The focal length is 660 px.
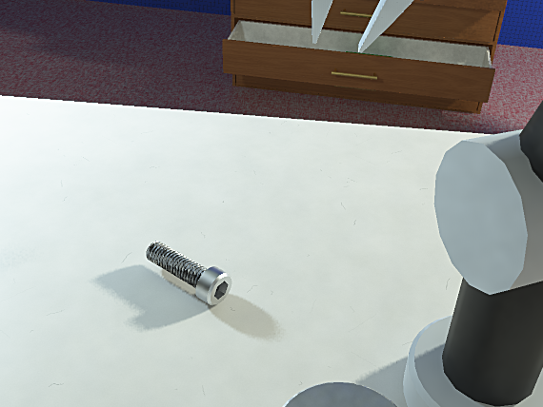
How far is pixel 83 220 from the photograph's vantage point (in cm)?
66.6

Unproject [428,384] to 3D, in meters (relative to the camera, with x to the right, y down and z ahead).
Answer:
(0.112, 0.130, 0.464)

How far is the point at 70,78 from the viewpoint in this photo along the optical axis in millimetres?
2468

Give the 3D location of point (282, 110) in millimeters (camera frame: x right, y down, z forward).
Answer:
(39, -322, 2314)

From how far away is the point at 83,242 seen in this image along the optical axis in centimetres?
63.9

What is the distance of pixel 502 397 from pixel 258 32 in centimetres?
205.1

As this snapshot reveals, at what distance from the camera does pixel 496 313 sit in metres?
0.40

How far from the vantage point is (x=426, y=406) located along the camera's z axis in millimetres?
456

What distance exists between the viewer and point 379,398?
37.4cm

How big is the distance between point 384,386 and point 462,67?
1.72m

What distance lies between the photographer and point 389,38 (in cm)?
226.7

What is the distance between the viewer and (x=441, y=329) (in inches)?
19.95

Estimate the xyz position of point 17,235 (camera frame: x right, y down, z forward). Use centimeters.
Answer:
(-24.1, 3.1, 64.6)

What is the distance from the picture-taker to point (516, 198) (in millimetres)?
333
